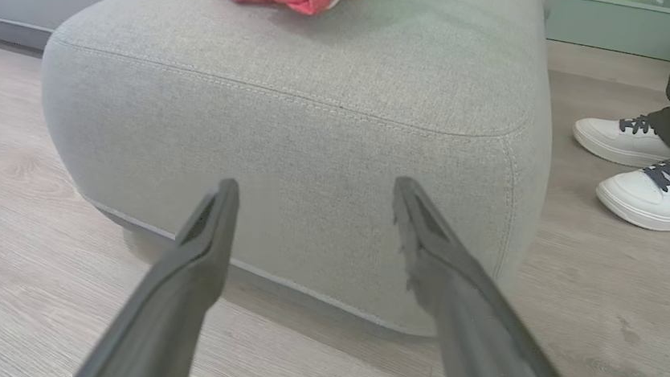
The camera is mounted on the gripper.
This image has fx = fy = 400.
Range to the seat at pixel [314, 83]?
12.7 in.
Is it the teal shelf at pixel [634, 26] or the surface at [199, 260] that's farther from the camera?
The teal shelf at pixel [634, 26].
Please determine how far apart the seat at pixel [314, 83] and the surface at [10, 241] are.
23.3 in.
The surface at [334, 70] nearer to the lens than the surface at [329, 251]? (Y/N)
Y.
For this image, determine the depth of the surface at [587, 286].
24.3 in.
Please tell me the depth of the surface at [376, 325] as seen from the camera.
17.2 in.
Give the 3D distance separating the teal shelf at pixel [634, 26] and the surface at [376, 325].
59.0 in.
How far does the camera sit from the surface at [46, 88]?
16.7 in.
